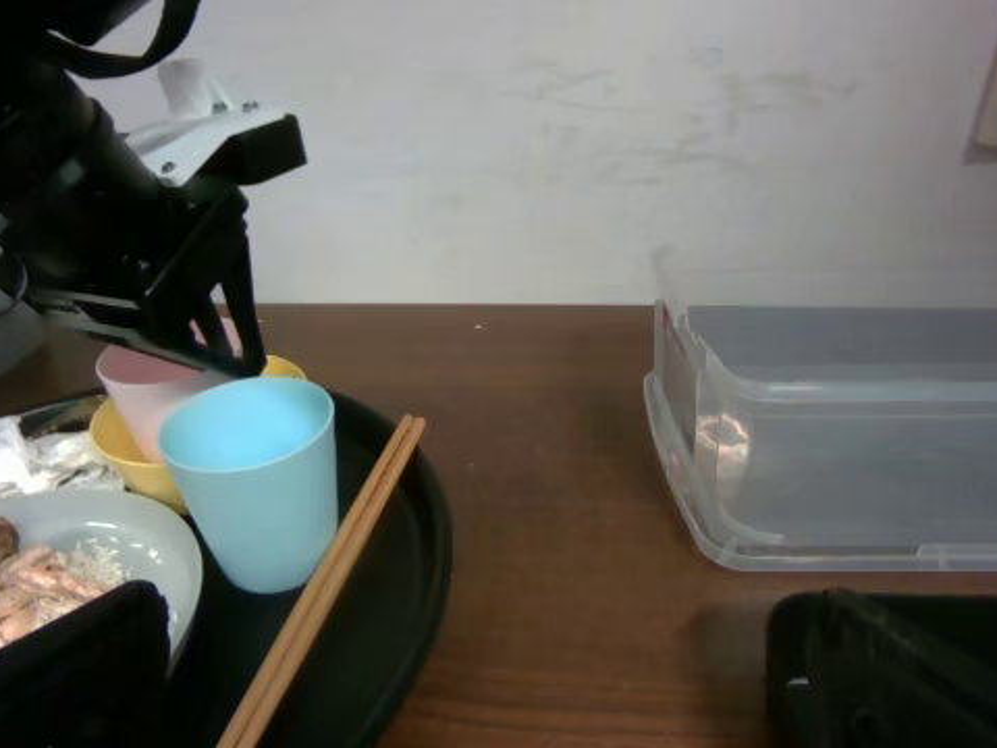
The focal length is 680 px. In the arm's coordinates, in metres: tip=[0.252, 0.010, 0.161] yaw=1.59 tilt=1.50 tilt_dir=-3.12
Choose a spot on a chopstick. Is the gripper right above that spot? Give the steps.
Chopstick: pixel (266, 697)
Where the gripper would land: below the image
Error right in the image ≈ -0.092 m
Error up in the image ≈ 0.103 m
Image right, in the arm's axes = (cos(yaw), sin(yaw)) = (cos(1.59), sin(1.59)) = (-0.019, 1.000)
Image up, in the arm's axes = (-sin(yaw), cos(yaw)) = (-1.000, -0.019)
Move = error right * image right + error up * image up = -0.092 * (-0.019, 1.000) + 0.103 * (-1.000, -0.019) = (-0.101, -0.094) m
Target = tip + move = (0.252, 0.010) + (-0.101, -0.094) = (0.151, -0.084) m
Length of the move = sqrt((-0.101)^2 + (-0.094)^2) = 0.138 m
Lined up (within 0.02 m)? 0.138 >= 0.02, so no
